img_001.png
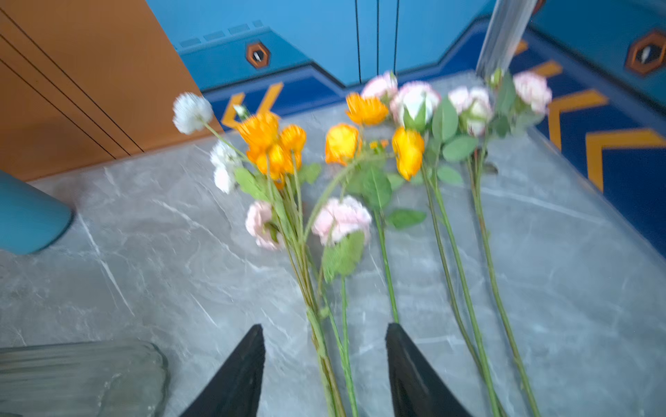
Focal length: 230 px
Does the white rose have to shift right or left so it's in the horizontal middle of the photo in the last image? left
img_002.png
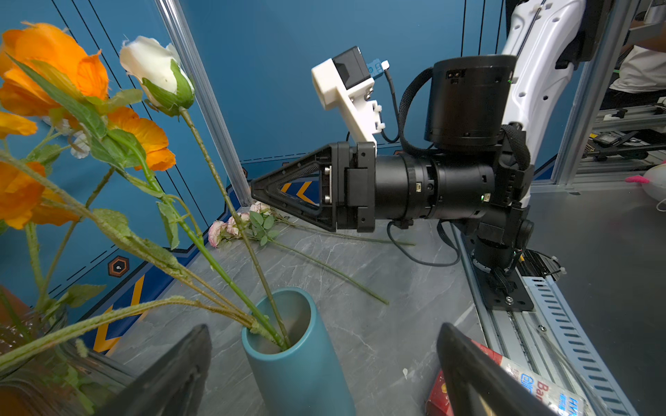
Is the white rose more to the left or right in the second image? left
